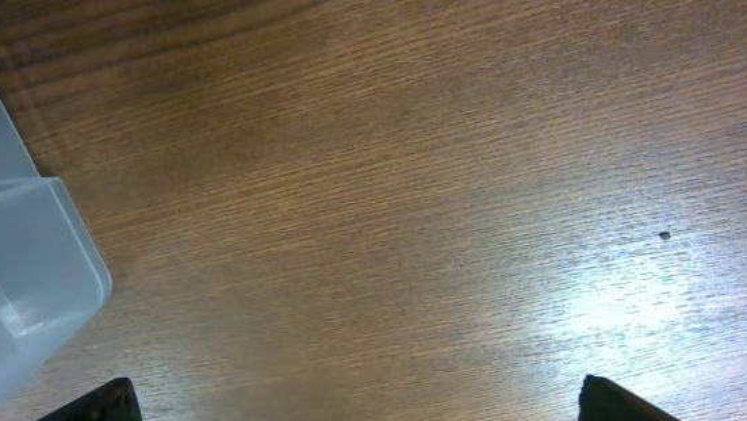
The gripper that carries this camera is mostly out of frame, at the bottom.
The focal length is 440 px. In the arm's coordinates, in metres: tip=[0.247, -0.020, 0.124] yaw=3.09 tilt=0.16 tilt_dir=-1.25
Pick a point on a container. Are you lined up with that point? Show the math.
Container: pixel (15, 275)
Where the gripper would land: (366, 237)
Gap right in the picture ≈ -0.196 m
Gap up in the picture ≈ -0.027 m
Picture right, in the arm's axes = (cos(yaw), sin(yaw)) = (cos(3.09), sin(3.09)) = (-0.999, 0.052)
Picture up, in the arm's axes = (-sin(yaw), cos(yaw)) = (-0.052, -0.999)
Move = gap right × picture right + gap up × picture up = -0.196 × (-0.999, 0.052) + (-0.027) × (-0.052, -0.999) = (0.197, 0.017) m
Target = tip + move = (0.247, -0.020) + (0.197, 0.017) = (0.444, -0.003) m
Distance to move = √(0.197² + 0.017²) = 0.198 m
Lined up (within 0.02 m)? 0.198 ≥ 0.02, so no
